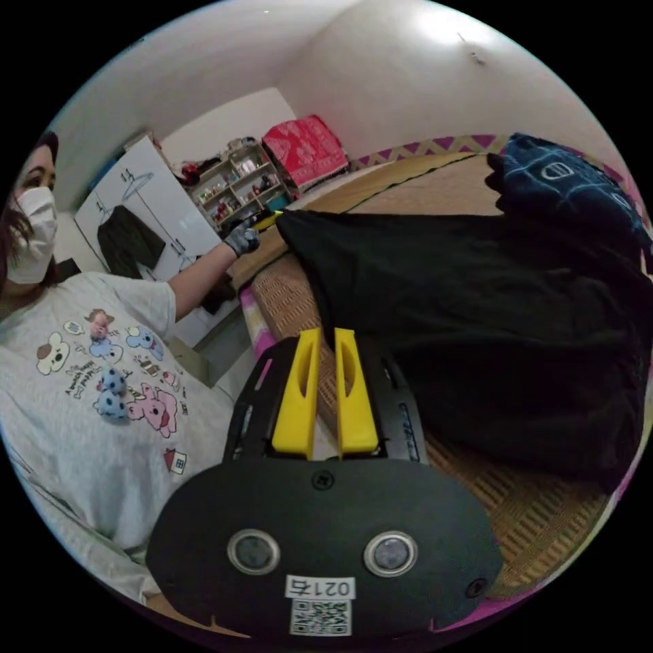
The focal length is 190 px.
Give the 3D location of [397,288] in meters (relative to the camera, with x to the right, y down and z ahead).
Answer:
(0.102, -0.063, 0.268)

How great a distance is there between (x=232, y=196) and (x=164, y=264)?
1.276m

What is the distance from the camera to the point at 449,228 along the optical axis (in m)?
0.319

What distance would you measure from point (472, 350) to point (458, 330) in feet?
0.098

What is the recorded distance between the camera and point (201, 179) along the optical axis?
1664 millimetres

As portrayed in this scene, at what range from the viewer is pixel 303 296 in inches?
15.26

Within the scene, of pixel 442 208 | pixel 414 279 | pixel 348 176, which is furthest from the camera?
pixel 348 176

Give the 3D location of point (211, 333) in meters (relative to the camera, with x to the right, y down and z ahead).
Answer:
(-1.645, 0.035, 2.403)

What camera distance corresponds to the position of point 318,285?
1.230ft

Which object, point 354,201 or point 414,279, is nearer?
point 414,279

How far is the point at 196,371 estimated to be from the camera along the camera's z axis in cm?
175.9

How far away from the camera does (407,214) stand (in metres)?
0.433

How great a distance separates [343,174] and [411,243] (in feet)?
8.867

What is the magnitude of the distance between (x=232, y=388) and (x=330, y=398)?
1.383 feet

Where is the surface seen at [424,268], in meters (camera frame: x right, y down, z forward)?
(0.153, -0.100, 0.273)

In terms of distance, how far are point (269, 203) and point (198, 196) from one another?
0.979 metres

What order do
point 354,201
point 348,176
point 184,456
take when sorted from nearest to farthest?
point 184,456
point 354,201
point 348,176

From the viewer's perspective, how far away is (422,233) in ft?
1.133

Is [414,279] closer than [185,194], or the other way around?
[414,279]

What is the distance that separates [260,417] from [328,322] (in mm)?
234

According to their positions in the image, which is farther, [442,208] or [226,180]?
[226,180]

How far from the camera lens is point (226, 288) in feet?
6.938

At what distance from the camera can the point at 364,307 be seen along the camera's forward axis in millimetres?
276
